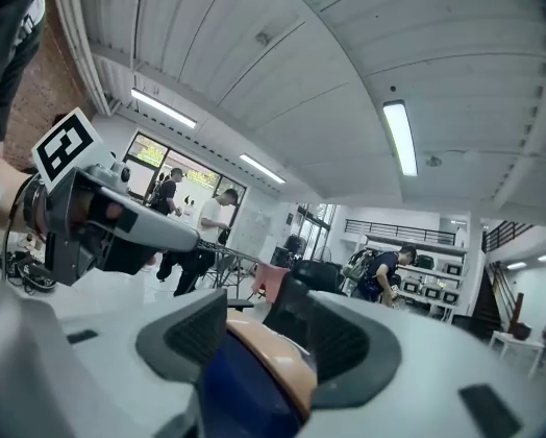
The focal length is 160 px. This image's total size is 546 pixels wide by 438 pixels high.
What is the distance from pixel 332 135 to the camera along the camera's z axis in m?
1.98

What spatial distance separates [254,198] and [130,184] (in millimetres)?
3347

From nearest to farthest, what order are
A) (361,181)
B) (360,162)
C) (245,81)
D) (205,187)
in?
(245,81) < (360,162) < (361,181) < (205,187)

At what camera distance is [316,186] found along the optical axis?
367.0 centimetres

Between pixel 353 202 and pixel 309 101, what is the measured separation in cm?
259.0

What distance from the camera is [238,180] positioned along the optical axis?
4298mm

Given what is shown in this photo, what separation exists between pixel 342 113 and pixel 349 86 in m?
0.38

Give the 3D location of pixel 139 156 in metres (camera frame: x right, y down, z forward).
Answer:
(-3.255, -1.508, 2.957)

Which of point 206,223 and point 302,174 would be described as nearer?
point 206,223

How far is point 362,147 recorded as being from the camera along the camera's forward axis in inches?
77.70

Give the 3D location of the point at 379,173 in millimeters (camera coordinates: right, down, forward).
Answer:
(1803, -753, 2325)

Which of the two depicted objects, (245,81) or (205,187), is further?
(205,187)

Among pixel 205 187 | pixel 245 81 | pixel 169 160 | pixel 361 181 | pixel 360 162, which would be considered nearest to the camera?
pixel 245 81

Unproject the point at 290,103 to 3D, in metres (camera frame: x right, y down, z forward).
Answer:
(0.227, -1.441, 1.706)

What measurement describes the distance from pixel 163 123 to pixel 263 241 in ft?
13.74

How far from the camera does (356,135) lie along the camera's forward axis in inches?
71.19

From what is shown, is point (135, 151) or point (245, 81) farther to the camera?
point (135, 151)

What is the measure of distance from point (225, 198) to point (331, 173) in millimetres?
2105

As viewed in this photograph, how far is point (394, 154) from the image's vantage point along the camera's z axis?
1.73 metres

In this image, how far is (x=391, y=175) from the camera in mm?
2226

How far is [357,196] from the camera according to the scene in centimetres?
339.9

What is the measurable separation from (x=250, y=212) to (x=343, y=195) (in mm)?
2574

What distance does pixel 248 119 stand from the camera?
2.22 m
